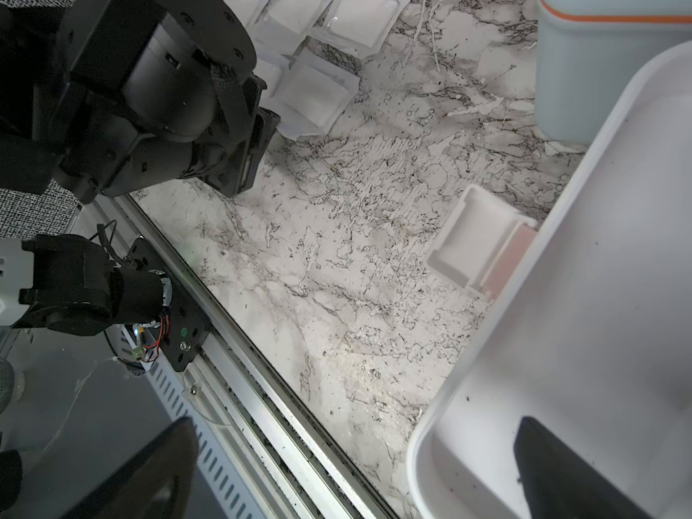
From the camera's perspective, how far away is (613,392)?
13.8 centimetres

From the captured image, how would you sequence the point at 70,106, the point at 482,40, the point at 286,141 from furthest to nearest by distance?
the point at 286,141 > the point at 482,40 > the point at 70,106

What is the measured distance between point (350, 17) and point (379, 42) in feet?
0.198

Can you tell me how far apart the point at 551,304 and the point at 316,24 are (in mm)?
424

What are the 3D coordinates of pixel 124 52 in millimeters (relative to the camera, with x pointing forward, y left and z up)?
(152, 101, 88)

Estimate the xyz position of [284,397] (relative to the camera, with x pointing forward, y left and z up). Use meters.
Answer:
(0.347, 0.063, -0.134)

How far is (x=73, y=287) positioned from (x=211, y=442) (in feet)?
0.680

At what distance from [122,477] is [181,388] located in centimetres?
38.7

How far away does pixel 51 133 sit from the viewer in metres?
0.165

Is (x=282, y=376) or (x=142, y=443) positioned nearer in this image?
(x=282, y=376)

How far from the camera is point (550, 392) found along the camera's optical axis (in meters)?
0.149

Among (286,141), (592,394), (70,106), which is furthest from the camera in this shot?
(286,141)

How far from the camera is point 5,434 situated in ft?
1.932

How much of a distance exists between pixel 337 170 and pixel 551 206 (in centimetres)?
20.9

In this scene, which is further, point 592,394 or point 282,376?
point 282,376

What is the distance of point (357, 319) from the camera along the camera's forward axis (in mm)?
320

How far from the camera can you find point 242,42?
0.189 metres

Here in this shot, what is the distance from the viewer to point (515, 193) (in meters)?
0.271

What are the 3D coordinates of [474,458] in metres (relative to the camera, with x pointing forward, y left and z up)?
(0.160, -0.063, -0.091)

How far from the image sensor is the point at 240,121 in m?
0.201

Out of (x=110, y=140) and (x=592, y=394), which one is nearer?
(x=592, y=394)

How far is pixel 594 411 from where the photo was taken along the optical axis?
0.461 ft

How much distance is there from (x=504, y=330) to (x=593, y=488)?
93 mm
